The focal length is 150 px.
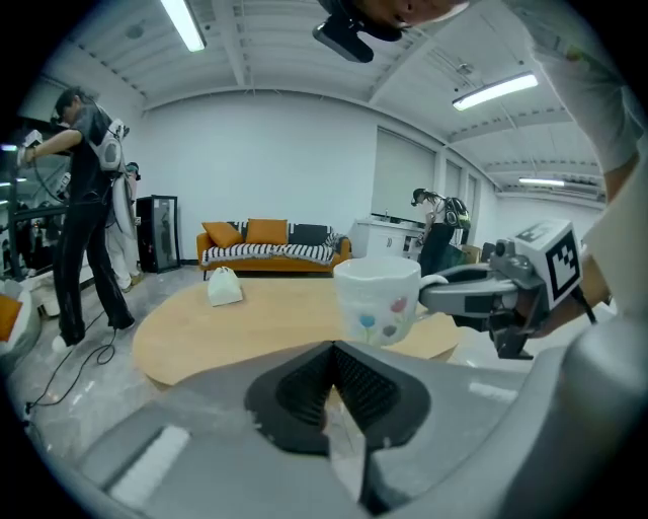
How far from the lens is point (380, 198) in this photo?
243.5cm

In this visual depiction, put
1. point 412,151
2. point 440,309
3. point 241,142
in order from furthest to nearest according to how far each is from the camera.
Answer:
point 412,151, point 241,142, point 440,309

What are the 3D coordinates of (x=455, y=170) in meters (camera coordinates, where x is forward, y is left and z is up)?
(2.638, -2.936, 2.226)

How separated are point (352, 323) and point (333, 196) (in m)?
2.256

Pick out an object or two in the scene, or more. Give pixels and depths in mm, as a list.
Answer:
- table (252, 334): 321 mm

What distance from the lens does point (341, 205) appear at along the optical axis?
2.201 m

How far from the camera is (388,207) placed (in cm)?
252.1

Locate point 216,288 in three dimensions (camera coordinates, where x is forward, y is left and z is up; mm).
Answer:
(379, 329, -66)

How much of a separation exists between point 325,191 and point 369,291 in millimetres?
2245

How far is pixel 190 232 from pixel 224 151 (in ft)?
4.134

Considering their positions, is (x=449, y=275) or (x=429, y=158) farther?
(x=429, y=158)

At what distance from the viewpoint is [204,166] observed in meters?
1.556

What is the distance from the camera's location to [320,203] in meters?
2.124

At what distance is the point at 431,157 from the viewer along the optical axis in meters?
2.430

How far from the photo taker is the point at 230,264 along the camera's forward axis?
1.449 meters

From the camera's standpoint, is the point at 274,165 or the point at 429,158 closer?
the point at 274,165

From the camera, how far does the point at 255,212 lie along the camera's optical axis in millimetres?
1952

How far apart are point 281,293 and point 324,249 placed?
4.198 feet
